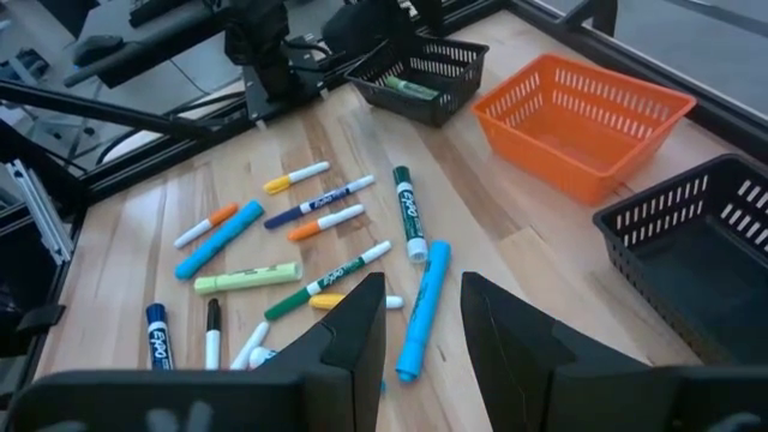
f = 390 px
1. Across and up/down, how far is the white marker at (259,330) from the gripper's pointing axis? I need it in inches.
left: 5.0, then down: 6.6
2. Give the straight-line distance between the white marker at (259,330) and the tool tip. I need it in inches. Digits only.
11.5
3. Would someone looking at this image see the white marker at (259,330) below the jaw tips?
yes
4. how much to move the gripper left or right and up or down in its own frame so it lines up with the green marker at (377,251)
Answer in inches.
left: 0.7, then down: 4.2
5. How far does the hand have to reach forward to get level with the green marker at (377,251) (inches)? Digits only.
9.6
